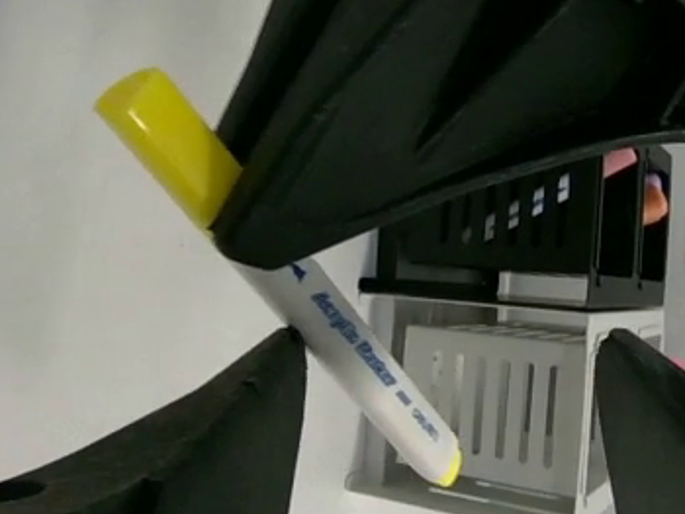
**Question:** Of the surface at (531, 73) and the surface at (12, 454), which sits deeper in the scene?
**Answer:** The surface at (12, 454)

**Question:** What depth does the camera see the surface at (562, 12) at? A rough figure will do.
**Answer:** Roughly 12 cm

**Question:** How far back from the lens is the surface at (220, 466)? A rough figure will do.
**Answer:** Roughly 10 cm

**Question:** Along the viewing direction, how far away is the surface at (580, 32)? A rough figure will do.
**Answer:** Roughly 13 cm

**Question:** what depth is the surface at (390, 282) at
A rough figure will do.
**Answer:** Roughly 42 cm

